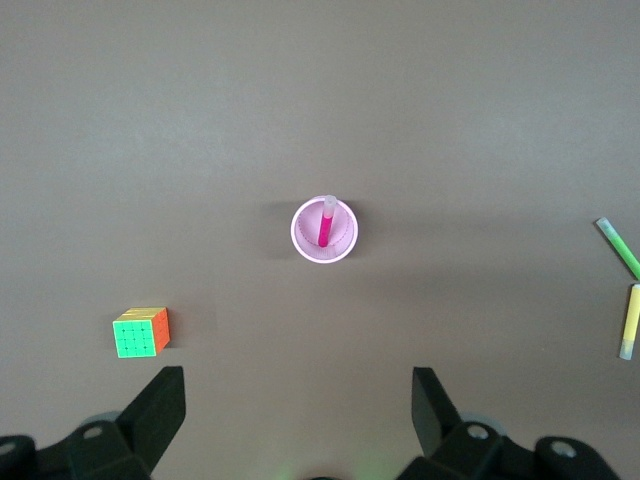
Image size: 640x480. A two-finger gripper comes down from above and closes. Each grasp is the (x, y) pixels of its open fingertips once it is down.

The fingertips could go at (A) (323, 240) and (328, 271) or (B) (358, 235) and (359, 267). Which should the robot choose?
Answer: A

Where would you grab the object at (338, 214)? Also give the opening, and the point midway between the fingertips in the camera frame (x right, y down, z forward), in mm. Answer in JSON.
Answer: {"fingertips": [[316, 226], [361, 207]], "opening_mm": 67, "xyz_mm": [22, -38, 539]}

